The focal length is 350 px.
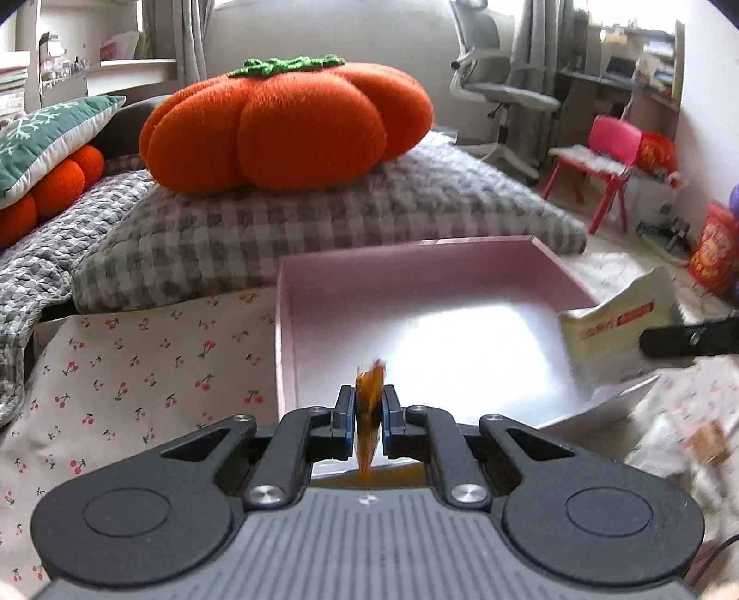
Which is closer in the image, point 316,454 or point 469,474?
point 469,474

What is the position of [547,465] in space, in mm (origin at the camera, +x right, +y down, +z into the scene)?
(40, 34, 64)

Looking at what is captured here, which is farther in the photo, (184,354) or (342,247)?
(342,247)

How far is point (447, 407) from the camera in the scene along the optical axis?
224 mm

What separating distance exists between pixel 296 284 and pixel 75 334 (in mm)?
242

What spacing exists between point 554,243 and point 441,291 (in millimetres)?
193

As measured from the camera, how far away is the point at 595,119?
46.32 inches

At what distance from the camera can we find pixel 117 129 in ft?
1.644

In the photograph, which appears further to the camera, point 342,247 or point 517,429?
point 342,247

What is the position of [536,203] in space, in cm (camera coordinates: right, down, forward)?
(21.7, -14.1, 38.4)

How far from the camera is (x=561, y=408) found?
8.46 inches

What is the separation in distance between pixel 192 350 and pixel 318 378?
11.4 centimetres

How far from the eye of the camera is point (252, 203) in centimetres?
32.0

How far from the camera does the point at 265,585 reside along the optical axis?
1.45 inches

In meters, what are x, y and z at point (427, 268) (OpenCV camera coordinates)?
(0.057, -0.043, 0.320)

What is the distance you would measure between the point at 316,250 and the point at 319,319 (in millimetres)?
77

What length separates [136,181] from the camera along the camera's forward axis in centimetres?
49.8

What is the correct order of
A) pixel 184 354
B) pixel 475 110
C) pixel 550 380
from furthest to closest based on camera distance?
pixel 475 110 > pixel 184 354 > pixel 550 380

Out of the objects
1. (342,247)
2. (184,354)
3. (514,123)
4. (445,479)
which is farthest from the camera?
(514,123)

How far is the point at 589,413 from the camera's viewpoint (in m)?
0.165

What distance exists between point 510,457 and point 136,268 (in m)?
0.341

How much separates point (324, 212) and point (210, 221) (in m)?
0.115

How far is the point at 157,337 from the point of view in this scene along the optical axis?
0.896ft
